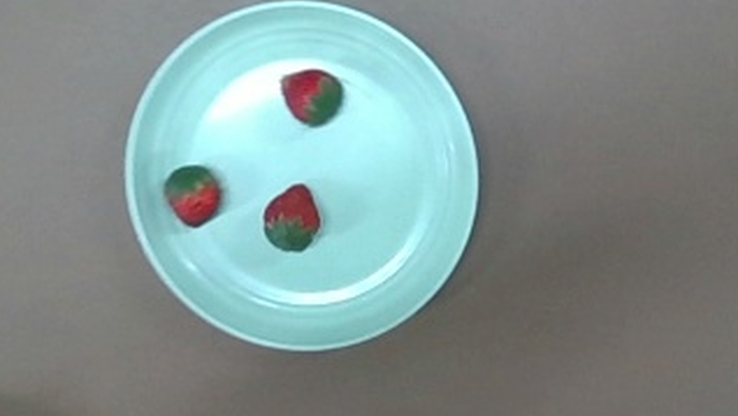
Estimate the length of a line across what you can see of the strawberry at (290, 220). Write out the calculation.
Actual span ≈ 3.3 cm
Edge pixels: (281, 196), (302, 249)
Apparent span = √((302 − 281)² + (249 − 196)²) = 57 px
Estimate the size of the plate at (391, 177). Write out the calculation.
Actual span ≈ 19.8 cm
Edge pixels: (126, 175), (476, 175)
Apparent span = 476 − 126 = 350 px
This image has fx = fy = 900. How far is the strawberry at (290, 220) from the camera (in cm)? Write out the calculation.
Depth = focal length × actual span / apparent span = 900 × 3.3 / 57 = 52.1 cm
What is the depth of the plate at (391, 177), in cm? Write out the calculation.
Depth = focal length × actual span / apparent span = 900 × 19.8 / 350 = 50.9 cm
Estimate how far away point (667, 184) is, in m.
0.528
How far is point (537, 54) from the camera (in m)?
0.512
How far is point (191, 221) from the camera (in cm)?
51.5
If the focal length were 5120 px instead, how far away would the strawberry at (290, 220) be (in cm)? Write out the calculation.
Depth = focal length × actual span / apparent span = 5120 × 3.3 / 57 = 296.4 cm
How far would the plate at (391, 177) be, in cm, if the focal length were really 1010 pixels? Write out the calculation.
Depth = focal length × actual span / apparent span = 1010 × 19.8 / 350 = 57.1 cm
